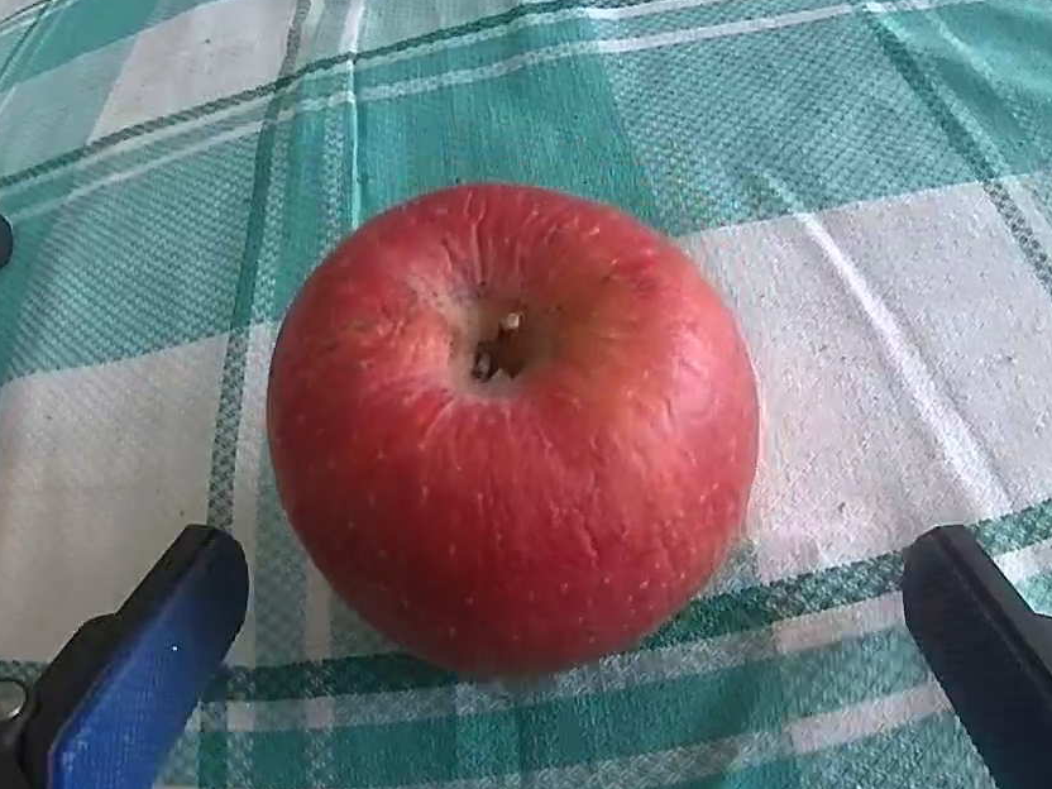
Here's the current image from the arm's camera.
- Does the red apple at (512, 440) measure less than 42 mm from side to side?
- Nope
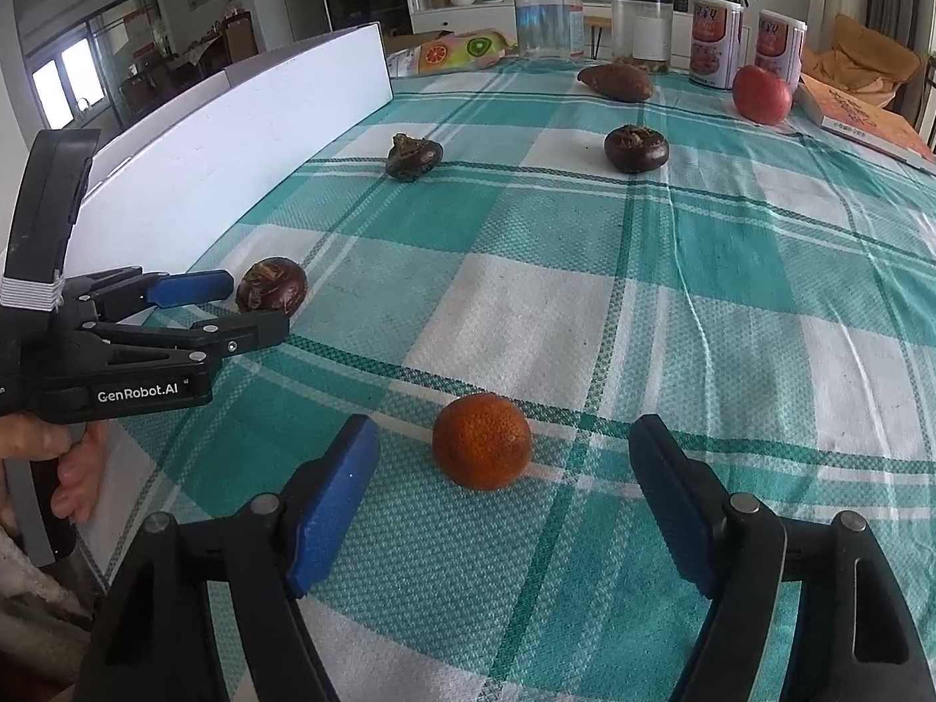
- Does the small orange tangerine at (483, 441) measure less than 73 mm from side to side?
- Yep
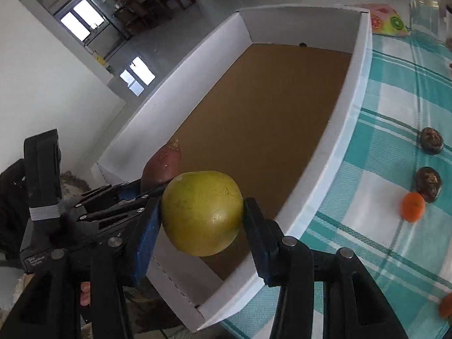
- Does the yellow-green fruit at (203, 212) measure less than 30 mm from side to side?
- Nope
